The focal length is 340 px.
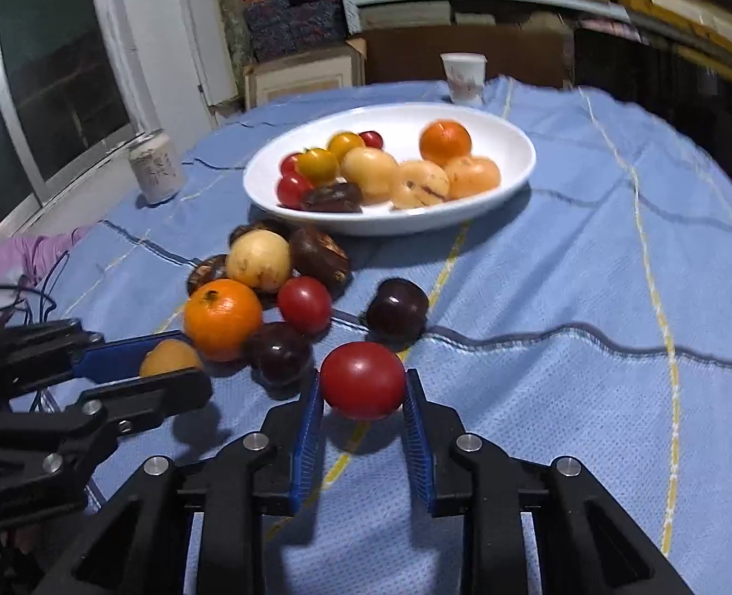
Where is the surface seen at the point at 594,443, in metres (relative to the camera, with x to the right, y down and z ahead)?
(0.097, 0.062, 0.108)

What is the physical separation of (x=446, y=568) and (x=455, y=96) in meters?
0.580

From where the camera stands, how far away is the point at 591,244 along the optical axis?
18.3cm

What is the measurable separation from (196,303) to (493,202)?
0.595ft

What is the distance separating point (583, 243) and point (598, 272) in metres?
0.024

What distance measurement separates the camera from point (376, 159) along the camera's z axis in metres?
0.230

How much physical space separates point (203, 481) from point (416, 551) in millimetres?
77

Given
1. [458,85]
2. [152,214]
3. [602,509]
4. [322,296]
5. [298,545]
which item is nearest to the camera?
[602,509]

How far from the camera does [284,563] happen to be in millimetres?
91

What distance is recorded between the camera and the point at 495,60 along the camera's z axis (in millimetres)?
996

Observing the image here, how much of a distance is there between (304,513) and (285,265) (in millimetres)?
130

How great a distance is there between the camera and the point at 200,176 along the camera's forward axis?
0.394m

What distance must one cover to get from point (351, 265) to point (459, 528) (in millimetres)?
150

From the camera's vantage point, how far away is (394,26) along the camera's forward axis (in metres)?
1.072

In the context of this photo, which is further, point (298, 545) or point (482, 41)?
point (482, 41)

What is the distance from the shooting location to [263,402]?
152 millimetres

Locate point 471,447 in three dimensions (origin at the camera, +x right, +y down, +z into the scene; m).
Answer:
(0.027, 0.038, 0.076)

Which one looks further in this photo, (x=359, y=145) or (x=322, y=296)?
(x=359, y=145)

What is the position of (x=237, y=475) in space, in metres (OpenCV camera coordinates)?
(-0.029, 0.040, 0.065)

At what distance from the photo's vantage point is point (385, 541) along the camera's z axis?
9.6 cm

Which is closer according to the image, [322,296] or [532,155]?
[322,296]

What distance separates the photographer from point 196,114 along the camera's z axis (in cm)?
126.4

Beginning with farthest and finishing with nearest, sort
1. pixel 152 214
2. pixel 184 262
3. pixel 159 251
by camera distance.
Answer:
pixel 152 214, pixel 159 251, pixel 184 262
